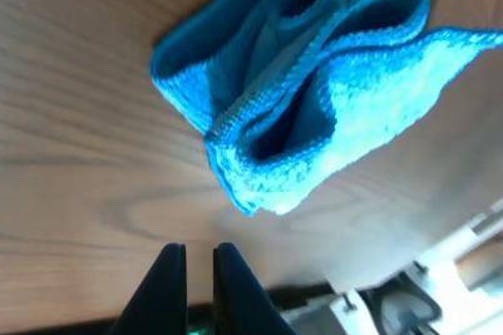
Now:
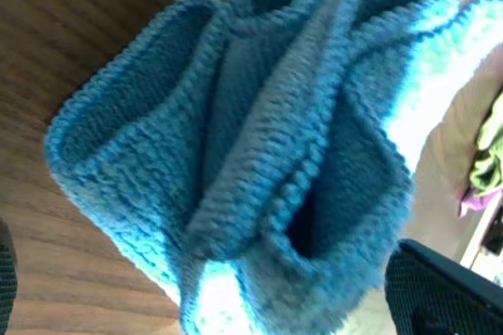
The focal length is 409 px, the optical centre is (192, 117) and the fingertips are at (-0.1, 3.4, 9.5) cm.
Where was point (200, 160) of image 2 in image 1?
[240, 83]
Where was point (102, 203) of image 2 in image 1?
[175, 98]
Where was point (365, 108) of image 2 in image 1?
[324, 89]
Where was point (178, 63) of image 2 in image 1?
[235, 22]
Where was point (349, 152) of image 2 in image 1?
[303, 109]
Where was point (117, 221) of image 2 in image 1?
[184, 107]
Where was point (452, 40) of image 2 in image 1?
[407, 54]
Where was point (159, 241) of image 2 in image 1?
[208, 120]
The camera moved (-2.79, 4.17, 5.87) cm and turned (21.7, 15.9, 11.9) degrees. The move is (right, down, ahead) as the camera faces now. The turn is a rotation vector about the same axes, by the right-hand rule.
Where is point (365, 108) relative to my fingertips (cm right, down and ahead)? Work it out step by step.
In image 1: (324, 89)
Lens distortion: small
With the camera's turn undone = (324, 89) rotated by (-21.7, -15.9, -11.9) degrees = (216, 230)
Parallax in x = 216 - 365 = -149 px
Pixels from centre = 216 - 192 = 24 px
Depth = (focal length * move right - pixels from centre * move ahead) / parallax = (409 * (-2.79) - 24 * 5.87) / (-149) = (-1141.11 - 140.88) / (-149) = -1281.99 / (-149) = 8.6 cm
Right of the camera = (x - centre x) * depth / focal length = (365 - 192) * 8.6 / 409 = 3.6 cm
Down from the camera = (y - centre y) * depth / focal length = (108 - 117) * 8.6 / 409 = -0.2 cm
From the fingertips = (right, down, depth) - fingertips = (3.6, -0.2, 8.6) - (-0.1, 3.4, 9.5) = (3.7, -3.6, -0.9) cm
If I closed now, would that point be between the fingertips? no
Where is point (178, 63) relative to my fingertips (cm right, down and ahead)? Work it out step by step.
In image 1: (235, 22)
Lens distortion: small
With the camera's turn undone = (235, 22) rotated by (-21.7, -15.9, -11.9) degrees = (116, 184)
Parallax in y = 184 - 63 = 121 px
Pixels from centre = 184 - 117 = 67 px
Depth = (focal length * move down - pixels from centre * move ahead) / parallax = (409 * 4.17 - 67 * 5.87) / 121 = (1705.53 - 393.29) / 121 = 1312.24 / 121 = 10.8 cm
Right of the camera = (x - centre x) * depth / focal length = (178 - 192) * 10.8 / 409 = -0.4 cm
Down from the camera = (y - centre y) * depth / focal length = (63 - 117) * 10.8 / 409 = -1.4 cm
From the fingertips = (right, down, depth) - fingertips = (-0.4, -1.4, 10.8) - (-0.1, 3.4, 9.5) = (-0.3, -4.8, 1.3) cm
If I closed now, would that point be between the fingertips? no
